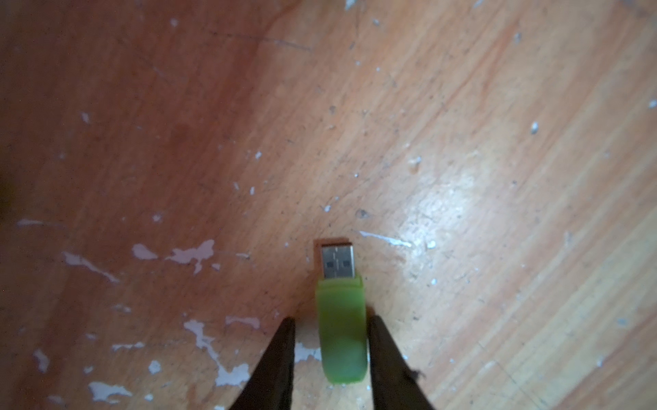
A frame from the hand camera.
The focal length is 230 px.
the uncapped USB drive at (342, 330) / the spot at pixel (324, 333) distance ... 0.3 in
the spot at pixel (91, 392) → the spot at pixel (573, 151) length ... 8.4 in
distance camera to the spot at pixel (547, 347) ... 3.9 in
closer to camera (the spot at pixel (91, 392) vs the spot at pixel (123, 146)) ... the spot at pixel (123, 146)
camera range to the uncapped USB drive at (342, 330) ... 3.4 in
